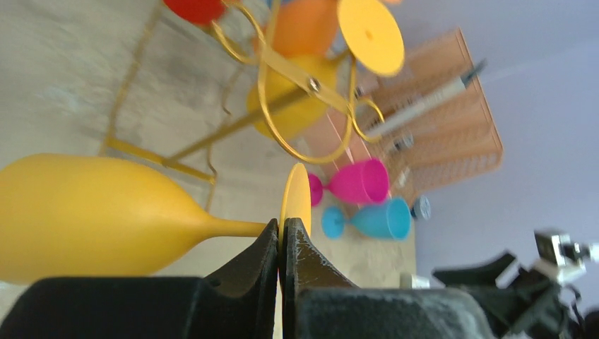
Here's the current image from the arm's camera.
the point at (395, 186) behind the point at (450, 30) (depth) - 0.120 m
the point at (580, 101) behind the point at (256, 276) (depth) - 0.657 m
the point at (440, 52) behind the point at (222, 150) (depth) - 0.160 m
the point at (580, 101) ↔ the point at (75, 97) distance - 1.035 m
